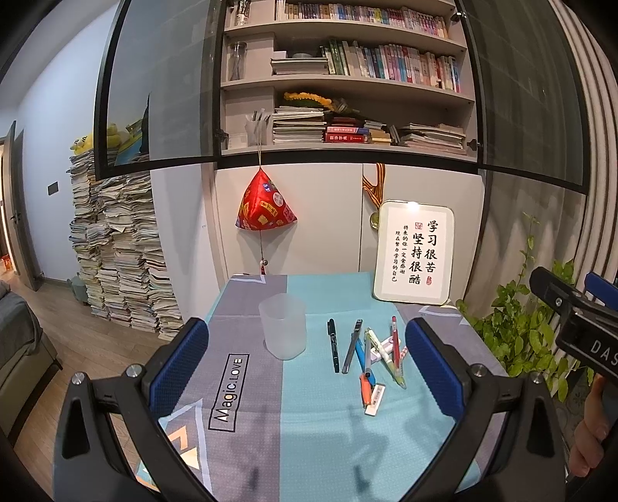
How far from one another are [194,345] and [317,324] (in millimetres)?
403

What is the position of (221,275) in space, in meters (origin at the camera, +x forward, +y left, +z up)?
(0.885, 0.351, -0.090)

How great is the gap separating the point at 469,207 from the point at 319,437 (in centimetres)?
94.6

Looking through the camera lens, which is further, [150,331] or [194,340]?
[150,331]

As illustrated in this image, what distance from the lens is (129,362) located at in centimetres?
85.0

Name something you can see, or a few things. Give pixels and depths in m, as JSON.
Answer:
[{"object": "white eraser", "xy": [376, 400], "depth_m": 0.285}, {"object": "framed calligraphy sign", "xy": [413, 251], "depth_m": 0.528}, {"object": "translucent plastic cup", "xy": [284, 326], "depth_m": 0.353}, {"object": "red pyramid ornament", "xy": [265, 205], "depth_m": 0.682}, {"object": "black pen", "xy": [334, 350], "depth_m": 0.399}, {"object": "cloth-covered table", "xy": [309, 433], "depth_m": 0.248}]

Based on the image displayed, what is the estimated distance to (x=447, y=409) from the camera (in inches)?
2.40

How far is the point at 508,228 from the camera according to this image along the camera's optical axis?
0.71 meters

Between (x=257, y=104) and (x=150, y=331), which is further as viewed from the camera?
(x=150, y=331)

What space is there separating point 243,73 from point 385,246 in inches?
32.44

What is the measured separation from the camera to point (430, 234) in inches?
20.38

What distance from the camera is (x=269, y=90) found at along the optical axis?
0.73 meters

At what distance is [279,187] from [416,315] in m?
0.58

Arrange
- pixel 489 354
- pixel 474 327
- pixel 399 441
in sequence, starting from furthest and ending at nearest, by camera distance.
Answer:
pixel 474 327 > pixel 489 354 > pixel 399 441

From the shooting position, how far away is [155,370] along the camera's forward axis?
63mm

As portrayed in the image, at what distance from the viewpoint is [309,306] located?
53.1 centimetres

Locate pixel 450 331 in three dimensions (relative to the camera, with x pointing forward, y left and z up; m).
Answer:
(0.416, -0.293, -0.167)

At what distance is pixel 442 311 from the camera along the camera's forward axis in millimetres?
483
